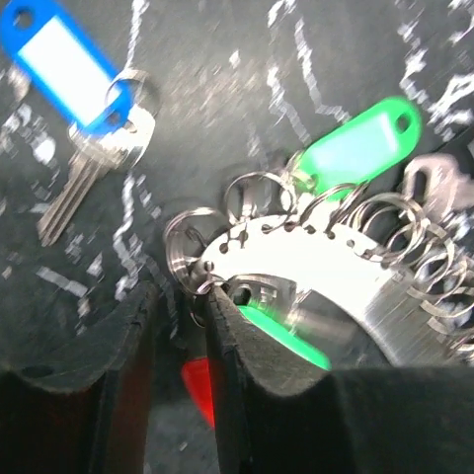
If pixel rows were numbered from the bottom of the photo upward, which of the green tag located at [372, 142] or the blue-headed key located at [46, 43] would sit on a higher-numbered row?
The blue-headed key.
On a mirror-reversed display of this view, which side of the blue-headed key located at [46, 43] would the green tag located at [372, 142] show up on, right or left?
Left.
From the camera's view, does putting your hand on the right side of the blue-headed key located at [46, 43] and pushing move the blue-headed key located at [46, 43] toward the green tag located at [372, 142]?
No.
